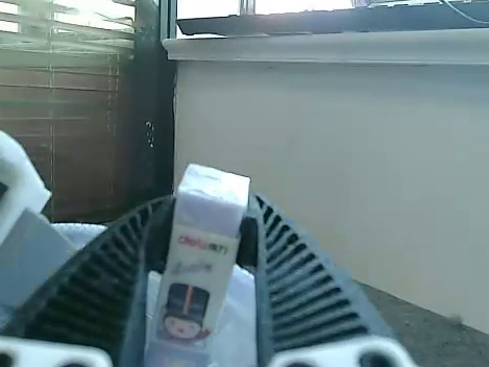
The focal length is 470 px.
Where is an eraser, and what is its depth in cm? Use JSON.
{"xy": [199, 263], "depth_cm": 12.2}
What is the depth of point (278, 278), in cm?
9.5
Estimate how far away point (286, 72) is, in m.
0.58
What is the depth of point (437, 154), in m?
0.45
